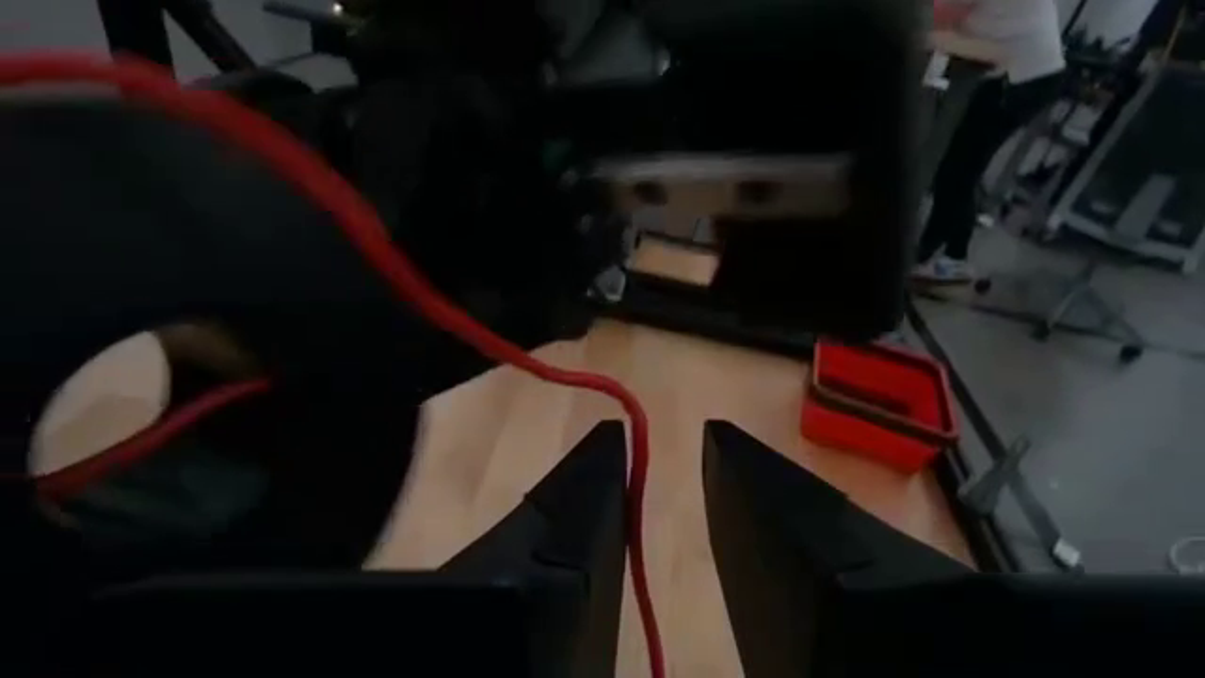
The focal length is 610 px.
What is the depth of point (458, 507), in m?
0.376
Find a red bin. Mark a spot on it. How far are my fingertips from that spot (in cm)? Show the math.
Where the fingertips would meet: pixel (667, 445), depth ~ 10.9 cm
Red bin: pixel (880, 415), depth ~ 45.5 cm
Forward = object depth - fingertip depth = 45.5 - 10.9 = 34.6 cm
Right of the fingertips ~ 19.3 cm
Down from the fingertips ~ 3.7 cm
Total distance = sqrt(forward**2 + right**2 + down**2) = sqrt(34.6**2 + 19.3**2 + 3.7**2) = 39.8 cm
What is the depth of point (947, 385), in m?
0.505
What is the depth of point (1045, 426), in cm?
194.9
